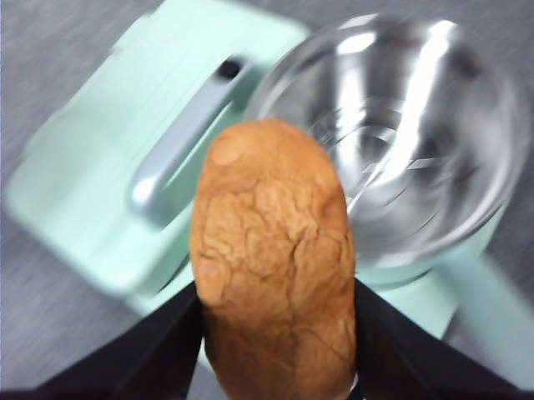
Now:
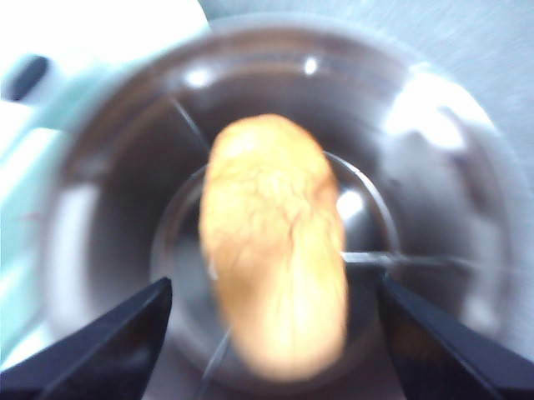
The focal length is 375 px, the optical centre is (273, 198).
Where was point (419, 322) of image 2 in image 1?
on the gripper
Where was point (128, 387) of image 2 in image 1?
on the gripper
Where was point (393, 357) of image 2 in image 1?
on the gripper
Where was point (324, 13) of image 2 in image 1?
hidden
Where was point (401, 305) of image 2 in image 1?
on the gripper
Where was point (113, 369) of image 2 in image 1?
on the gripper
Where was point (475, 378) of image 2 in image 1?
on the gripper
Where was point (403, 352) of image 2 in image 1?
on the gripper
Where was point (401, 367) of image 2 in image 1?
on the gripper
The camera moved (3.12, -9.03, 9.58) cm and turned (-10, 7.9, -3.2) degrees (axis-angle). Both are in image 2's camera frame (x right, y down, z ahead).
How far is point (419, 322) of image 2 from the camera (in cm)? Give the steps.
Same point in image 1: it moves with the camera, so can't triangulate
Estimated depth: about 9.1 cm
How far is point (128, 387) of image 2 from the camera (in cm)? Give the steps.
Same point in image 1: it moves with the camera, so can't triangulate
Estimated depth: about 9.4 cm
